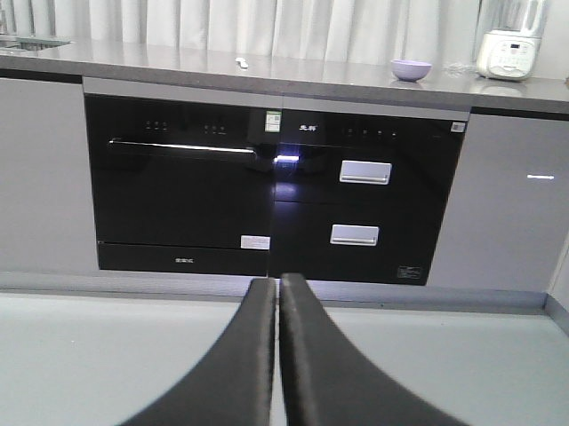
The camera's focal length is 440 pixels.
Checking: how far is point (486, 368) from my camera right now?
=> ~1.42m.
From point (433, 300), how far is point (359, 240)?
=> ~0.41m.
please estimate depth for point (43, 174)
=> ~1.38m.
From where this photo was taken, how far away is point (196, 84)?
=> ~1.30m.
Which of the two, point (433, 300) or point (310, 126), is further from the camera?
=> Point (433, 300).
